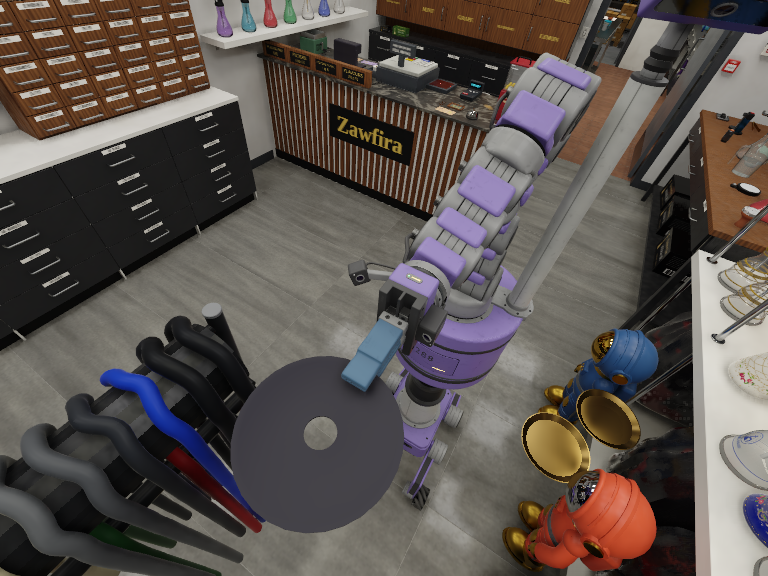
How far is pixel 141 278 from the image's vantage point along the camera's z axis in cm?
238.1

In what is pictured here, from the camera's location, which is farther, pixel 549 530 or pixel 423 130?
pixel 423 130

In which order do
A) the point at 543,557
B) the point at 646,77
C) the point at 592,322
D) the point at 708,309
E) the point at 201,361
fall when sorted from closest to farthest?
1. the point at 646,77
2. the point at 201,361
3. the point at 543,557
4. the point at 708,309
5. the point at 592,322

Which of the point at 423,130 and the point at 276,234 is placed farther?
the point at 276,234

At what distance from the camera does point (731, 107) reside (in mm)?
3101

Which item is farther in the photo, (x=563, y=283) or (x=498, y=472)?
(x=563, y=283)

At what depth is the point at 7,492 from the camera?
45.5 cm

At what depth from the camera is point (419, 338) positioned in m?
0.395

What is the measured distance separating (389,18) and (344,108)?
2.202 meters

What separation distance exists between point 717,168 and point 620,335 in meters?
1.673

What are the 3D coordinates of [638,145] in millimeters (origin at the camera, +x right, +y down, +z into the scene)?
(3141, -1759, 4313)

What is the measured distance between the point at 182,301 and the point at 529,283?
220.4 centimetres

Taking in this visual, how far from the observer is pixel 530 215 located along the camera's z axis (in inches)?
130.09

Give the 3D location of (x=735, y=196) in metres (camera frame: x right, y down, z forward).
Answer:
(2.033, -0.529, 2.022)

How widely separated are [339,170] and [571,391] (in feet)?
8.509

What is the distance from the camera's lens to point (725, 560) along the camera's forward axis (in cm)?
90.3

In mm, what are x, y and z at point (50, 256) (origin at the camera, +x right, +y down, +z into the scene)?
(-1822, -172, 1910)

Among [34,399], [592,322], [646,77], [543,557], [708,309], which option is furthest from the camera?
[592,322]

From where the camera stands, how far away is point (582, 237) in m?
3.142

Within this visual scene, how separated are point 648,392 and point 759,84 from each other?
10.017 ft

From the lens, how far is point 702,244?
1.879m

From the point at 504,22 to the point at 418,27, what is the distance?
1085mm

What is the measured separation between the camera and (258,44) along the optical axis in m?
2.889
